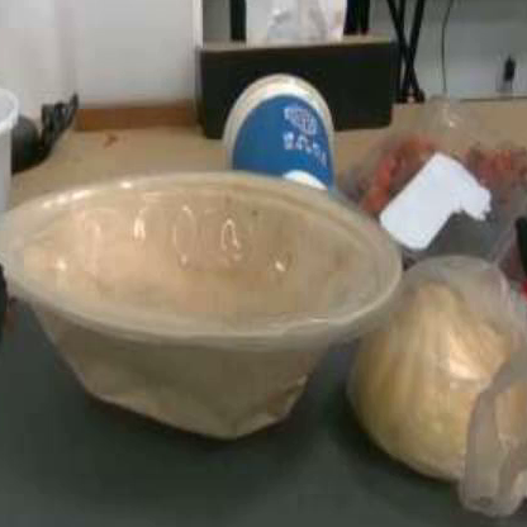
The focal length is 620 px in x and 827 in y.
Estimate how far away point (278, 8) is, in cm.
73.3
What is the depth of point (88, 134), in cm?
74.4
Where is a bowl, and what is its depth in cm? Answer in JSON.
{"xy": [194, 290], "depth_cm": 34.5}
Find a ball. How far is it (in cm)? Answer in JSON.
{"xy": [433, 378], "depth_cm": 25.1}
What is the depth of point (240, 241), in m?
0.341
